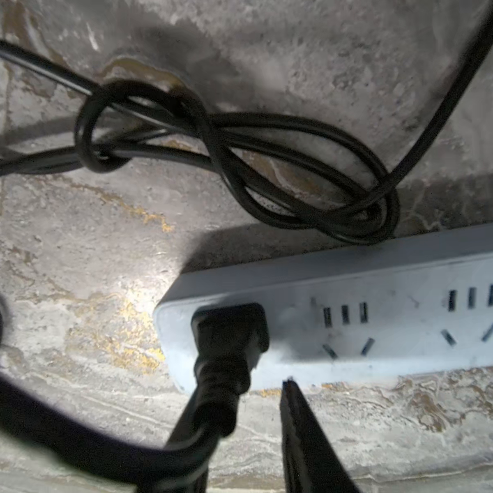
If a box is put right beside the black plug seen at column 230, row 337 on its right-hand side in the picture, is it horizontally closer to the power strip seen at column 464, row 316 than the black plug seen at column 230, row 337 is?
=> yes
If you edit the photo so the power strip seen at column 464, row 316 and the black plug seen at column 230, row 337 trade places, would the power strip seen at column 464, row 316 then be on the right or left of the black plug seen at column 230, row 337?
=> left
